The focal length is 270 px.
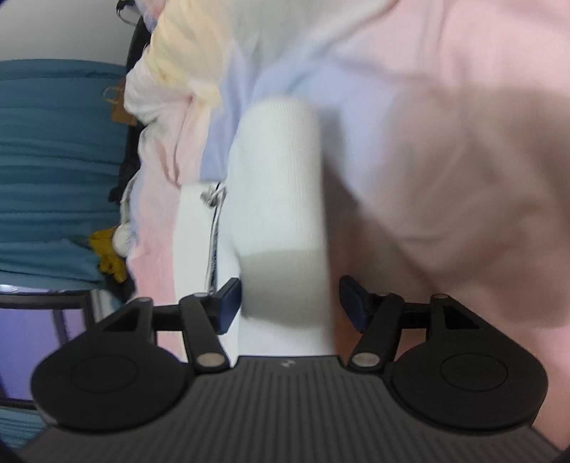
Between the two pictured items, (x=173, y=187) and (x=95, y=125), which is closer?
(x=173, y=187)

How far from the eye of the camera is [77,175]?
111.3 cm

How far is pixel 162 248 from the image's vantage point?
0.36 metres

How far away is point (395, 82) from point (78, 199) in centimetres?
160.6

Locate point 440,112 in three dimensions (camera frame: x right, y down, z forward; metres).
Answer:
(0.074, -0.057, 0.108)

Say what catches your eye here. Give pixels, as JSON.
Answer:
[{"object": "white ribbed cuff", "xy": [281, 171]}, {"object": "trousers", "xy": [191, 229]}]

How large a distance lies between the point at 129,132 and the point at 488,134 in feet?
5.21

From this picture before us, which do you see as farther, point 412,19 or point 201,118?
point 201,118

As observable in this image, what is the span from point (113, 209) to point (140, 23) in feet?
3.30

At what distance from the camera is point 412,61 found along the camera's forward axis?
0.369ft

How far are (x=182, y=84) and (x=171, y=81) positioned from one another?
0.03 metres

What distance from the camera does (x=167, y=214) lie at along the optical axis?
0.34 metres

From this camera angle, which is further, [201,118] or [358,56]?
[201,118]

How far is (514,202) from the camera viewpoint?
0.290ft

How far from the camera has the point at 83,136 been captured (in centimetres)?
109.9

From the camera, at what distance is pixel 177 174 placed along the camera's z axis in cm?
33.7

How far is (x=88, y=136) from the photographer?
1120 millimetres

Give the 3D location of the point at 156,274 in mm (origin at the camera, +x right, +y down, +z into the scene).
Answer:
(-216, 74, 382)
